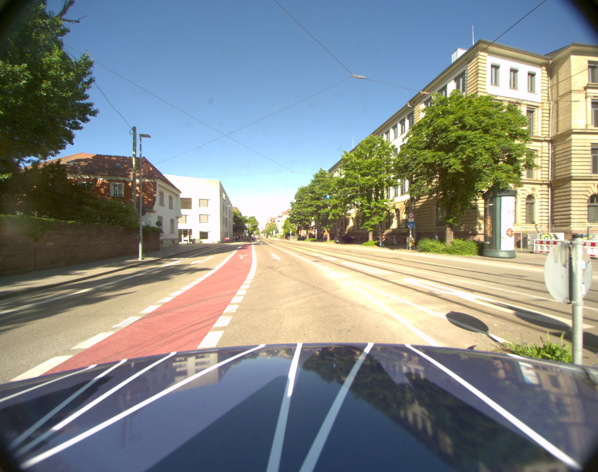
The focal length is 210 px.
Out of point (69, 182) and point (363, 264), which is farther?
point (69, 182)

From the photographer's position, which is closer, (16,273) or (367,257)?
(16,273)

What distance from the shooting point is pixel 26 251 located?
30.4 ft

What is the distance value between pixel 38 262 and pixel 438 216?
32422 mm

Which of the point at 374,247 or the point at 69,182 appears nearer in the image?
the point at 69,182

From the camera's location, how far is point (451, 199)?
16.9 metres

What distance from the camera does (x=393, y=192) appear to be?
32.6 meters

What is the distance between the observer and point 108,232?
14.5 m

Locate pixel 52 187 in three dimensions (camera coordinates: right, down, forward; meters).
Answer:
(-15.77, -3.25, 13.40)

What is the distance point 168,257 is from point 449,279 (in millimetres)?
18918

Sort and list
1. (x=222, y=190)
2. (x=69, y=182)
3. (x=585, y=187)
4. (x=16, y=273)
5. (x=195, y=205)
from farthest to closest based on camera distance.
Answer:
(x=222, y=190)
(x=195, y=205)
(x=585, y=187)
(x=69, y=182)
(x=16, y=273)

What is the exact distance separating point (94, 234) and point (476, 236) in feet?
100

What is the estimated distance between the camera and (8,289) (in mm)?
7230

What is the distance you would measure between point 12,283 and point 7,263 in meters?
1.30

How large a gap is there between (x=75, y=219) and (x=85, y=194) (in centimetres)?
331

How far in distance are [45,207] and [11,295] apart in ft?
29.2

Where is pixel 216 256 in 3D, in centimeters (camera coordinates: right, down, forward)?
(-701, 155, 1768)

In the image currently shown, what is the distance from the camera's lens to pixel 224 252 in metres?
22.3

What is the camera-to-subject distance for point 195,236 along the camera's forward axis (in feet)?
146

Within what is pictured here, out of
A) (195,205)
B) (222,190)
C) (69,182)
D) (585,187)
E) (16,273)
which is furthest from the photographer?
(222,190)

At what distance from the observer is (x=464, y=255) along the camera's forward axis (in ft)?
49.9

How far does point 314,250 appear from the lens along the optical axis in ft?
73.8

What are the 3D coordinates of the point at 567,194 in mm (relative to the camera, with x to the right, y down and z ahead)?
(26033, -4276, 20469)
